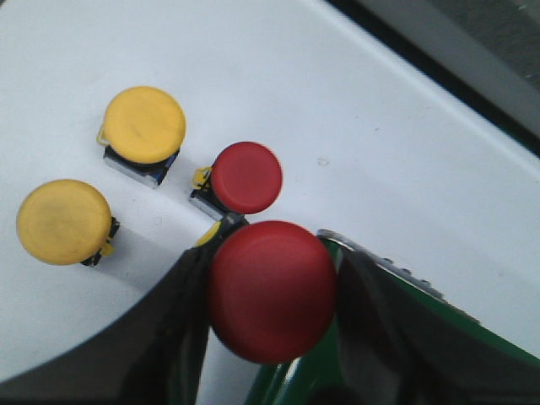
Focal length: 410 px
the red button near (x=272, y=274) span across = 0.03 metres
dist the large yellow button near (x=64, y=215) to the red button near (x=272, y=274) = 0.12 metres
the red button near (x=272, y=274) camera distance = 0.11 metres
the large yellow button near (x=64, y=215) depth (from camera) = 0.18 metres
